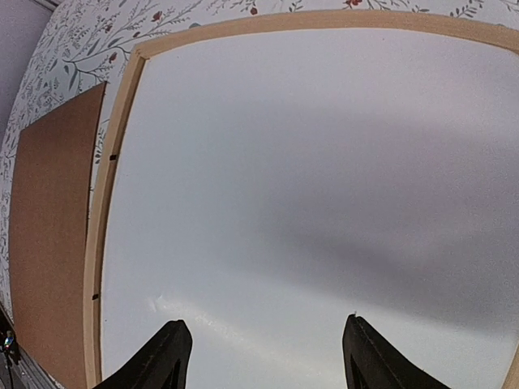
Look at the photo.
How far are the fingers' ends from the plain brown backing board near (x=53, y=165)?
About 358 mm.
